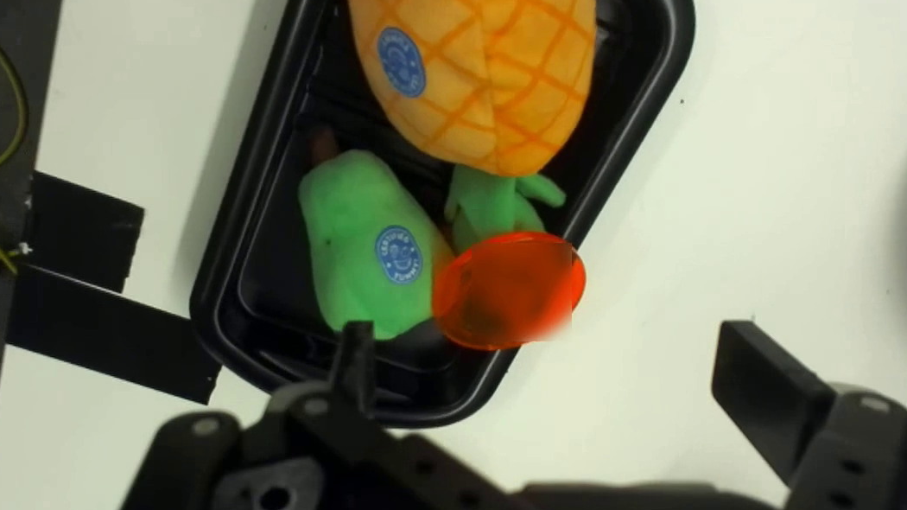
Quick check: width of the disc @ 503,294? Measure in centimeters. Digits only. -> 7.0
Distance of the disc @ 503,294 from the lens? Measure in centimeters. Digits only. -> 26.7
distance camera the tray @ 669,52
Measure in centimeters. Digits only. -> 25.2
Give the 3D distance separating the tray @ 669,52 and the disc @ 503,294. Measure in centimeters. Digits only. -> 11.7
